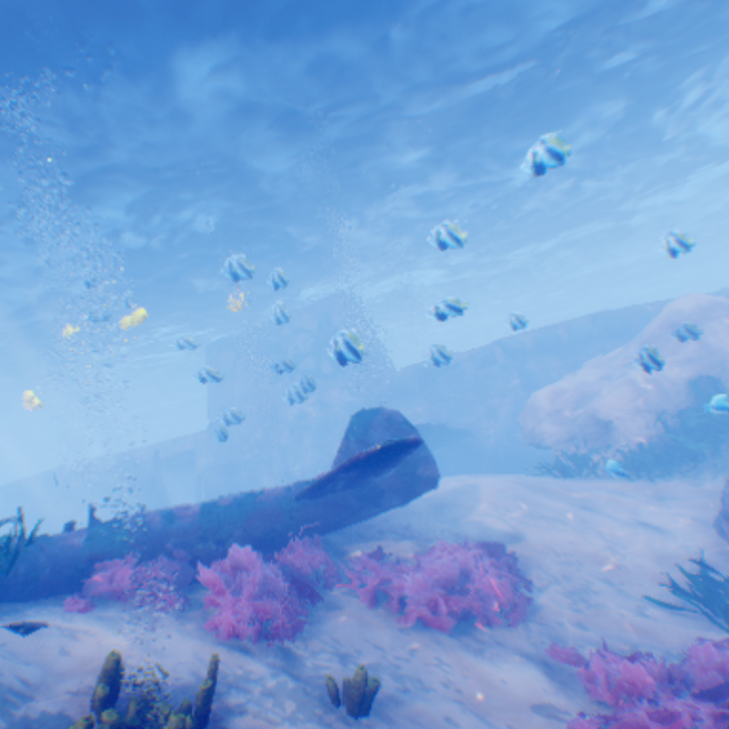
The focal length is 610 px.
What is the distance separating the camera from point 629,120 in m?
23.5

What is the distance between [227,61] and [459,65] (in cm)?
641

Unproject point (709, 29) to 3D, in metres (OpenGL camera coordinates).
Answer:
(9.37, 9.33, -18.58)

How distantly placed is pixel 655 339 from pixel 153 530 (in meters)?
16.8

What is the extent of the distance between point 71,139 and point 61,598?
1163 centimetres

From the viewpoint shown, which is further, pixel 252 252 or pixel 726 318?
pixel 252 252

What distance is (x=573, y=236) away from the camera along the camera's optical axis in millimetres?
39391

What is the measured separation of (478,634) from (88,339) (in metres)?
31.2

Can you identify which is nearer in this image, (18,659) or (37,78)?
(18,659)

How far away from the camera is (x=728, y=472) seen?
13843mm

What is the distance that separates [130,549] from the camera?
8.76 meters

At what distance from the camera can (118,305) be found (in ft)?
95.4

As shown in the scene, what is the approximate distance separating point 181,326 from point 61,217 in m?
18.3

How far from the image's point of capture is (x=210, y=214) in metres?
21.4

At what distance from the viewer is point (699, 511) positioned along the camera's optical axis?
1384 cm

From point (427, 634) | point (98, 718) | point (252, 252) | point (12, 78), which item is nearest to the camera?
point (98, 718)

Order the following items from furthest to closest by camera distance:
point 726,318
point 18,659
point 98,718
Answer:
1. point 726,318
2. point 18,659
3. point 98,718

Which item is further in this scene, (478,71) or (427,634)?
(478,71)

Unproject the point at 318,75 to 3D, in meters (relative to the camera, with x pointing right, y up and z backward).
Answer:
(-1.22, 7.17, -15.09)

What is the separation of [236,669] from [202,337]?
36.3 m

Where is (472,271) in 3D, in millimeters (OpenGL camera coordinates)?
(6825, 6163, -41807)

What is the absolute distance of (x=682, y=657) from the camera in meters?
8.52

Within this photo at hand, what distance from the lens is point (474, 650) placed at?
28.6ft
